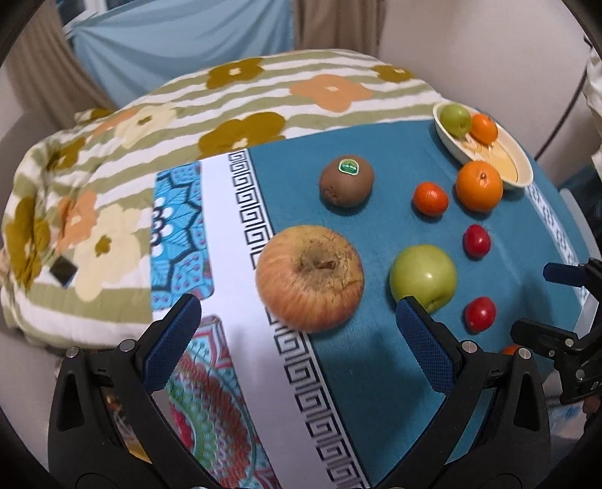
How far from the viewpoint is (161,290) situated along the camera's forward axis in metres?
0.180

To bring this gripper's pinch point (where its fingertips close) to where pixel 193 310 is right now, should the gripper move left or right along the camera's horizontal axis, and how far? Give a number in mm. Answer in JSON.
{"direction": "left", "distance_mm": 50}

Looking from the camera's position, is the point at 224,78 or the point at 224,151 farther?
the point at 224,78

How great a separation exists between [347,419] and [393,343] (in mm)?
71

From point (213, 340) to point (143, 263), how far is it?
0.343 m

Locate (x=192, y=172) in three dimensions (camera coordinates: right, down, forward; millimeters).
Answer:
(-133, -73, 262)

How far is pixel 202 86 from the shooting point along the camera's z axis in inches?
31.28

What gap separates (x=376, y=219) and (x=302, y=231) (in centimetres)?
10.3

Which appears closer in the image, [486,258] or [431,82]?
[486,258]

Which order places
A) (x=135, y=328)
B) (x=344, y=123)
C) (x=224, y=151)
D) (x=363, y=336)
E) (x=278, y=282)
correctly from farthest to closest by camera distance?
(x=344, y=123) → (x=224, y=151) → (x=135, y=328) → (x=363, y=336) → (x=278, y=282)

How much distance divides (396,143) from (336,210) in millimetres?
150

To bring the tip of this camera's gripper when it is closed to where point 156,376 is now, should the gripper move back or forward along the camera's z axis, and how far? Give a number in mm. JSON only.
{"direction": "back", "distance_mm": 73}

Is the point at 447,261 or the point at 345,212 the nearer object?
the point at 447,261

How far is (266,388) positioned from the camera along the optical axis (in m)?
0.143

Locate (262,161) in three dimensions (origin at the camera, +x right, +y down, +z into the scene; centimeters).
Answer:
(-4.4, -8.1, 26.5)

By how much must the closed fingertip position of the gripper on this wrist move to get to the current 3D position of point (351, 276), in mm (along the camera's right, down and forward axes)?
(32, -7, 3)

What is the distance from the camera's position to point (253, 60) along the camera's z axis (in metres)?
0.858

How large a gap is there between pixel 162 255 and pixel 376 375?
219mm

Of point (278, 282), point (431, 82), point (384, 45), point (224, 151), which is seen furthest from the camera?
point (384, 45)

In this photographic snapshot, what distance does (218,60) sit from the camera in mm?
1059

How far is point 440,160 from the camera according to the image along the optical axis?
26.4 cm

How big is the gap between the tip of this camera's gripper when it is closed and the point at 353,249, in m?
0.046

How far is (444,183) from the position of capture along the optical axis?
242 mm

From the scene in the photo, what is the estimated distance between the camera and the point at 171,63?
933mm

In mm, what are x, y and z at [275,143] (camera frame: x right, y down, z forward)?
(-31, -112, 287)

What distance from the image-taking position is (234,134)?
1.945 ft
